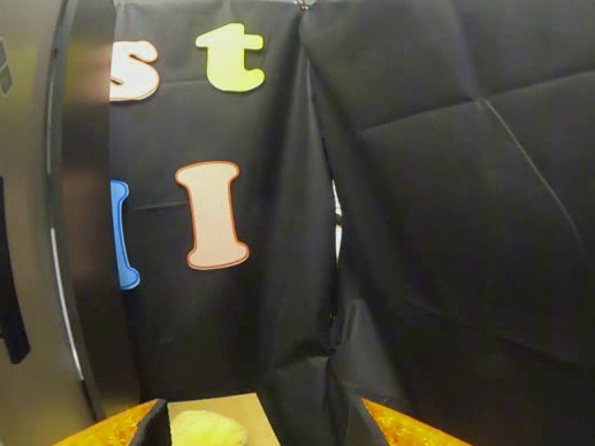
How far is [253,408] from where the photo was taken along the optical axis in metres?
0.829

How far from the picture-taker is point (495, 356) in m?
0.468

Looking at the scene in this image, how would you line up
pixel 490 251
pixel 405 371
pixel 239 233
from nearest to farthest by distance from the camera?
1. pixel 490 251
2. pixel 405 371
3. pixel 239 233

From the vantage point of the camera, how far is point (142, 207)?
0.886 metres

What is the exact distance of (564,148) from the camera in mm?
350

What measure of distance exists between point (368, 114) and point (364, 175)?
6.12 inches

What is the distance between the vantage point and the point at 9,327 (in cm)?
17.6

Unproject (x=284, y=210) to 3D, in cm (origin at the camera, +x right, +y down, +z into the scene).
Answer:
(-3.4, -3.8, 100.7)

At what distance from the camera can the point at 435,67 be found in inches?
21.10

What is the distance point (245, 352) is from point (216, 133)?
0.698 meters

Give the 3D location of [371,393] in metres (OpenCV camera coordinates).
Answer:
(0.203, 0.497, 0.854)

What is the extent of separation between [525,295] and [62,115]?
64.8cm

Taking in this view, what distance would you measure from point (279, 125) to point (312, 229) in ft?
1.146

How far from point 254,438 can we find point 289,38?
124.5 cm

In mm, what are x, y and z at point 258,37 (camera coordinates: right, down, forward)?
(-104, -656, 1009)

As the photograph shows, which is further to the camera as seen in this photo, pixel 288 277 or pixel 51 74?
pixel 288 277

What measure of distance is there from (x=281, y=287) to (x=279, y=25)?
0.925 metres

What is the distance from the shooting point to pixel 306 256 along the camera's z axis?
3.268 ft

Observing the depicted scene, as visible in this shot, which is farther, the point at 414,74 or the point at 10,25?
the point at 414,74

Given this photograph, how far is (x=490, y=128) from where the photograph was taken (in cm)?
45.5

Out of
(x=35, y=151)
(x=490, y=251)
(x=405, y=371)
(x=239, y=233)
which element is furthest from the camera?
(x=239, y=233)

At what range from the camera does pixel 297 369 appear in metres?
1.004

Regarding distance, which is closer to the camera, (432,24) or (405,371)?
(432,24)
